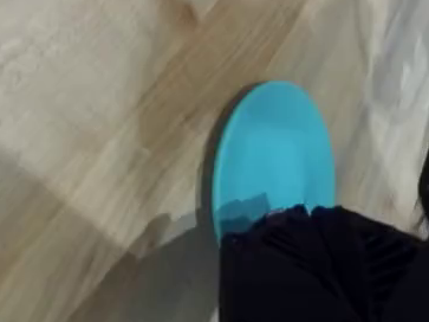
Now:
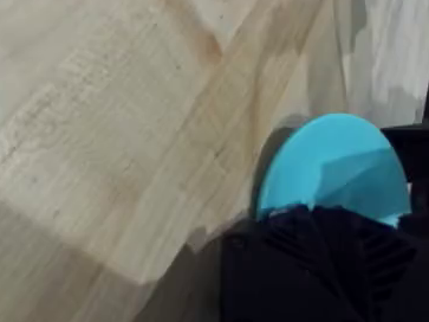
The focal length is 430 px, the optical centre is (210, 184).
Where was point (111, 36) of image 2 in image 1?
[80, 0]
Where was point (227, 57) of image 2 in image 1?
[204, 26]
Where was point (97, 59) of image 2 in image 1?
[65, 21]
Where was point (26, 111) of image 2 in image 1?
out of view
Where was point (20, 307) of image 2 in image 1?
out of view
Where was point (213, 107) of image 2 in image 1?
[186, 72]
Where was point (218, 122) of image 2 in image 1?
[190, 87]
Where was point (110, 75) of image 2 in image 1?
[78, 35]
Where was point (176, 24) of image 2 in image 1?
out of view
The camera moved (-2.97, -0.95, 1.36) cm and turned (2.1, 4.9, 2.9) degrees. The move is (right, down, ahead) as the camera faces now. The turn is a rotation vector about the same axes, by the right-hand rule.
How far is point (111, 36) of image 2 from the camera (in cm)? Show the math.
Same point in image 1: (80, 0)
Lens distortion: small
Corrected for the turn = (80, 0) rotated by (-2.1, -4.9, -2.9) degrees = (32, 21)
Parallax in x = 32 - 111 = -79 px
Pixels from centre = 32 - 210 = -178 px
Depth = (focal length * move right - pixels from centre * move ahead) / parallax = (430 * (-2.97) - (-178) * 1.36) / (-79) = (-1277.1 - (-242.08)) / (-79) = -1035.02 / (-79) = 13.1 cm
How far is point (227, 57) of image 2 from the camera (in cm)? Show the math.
Same point in image 1: (204, 26)
Lens distortion: small
Corrected for the turn = (204, 26) rotated by (-2.1, -4.9, -2.9) degrees = (160, 44)
Parallax in x = 160 - 227 = -67 px
Pixels from centre = 160 - 210 = -50 px
Depth = (focal length * move right - pixels from centre * move ahead) / parallax = (430 * (-2.97) - (-50) * 1.36) / (-67) = (-1277.1 - (-68)) / (-67) = -1209.1 / (-67) = 18.0 cm
